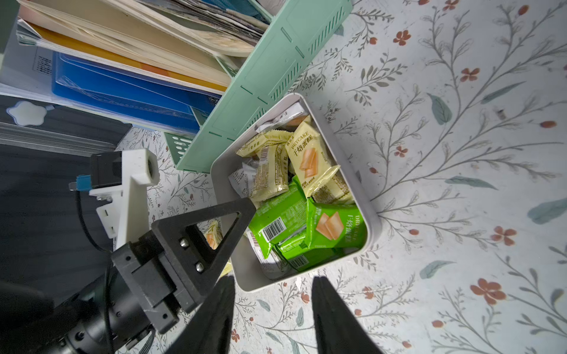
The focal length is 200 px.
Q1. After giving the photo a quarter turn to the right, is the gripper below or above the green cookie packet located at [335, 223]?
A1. Above.

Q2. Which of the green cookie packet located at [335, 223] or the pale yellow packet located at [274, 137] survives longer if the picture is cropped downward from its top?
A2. The green cookie packet.

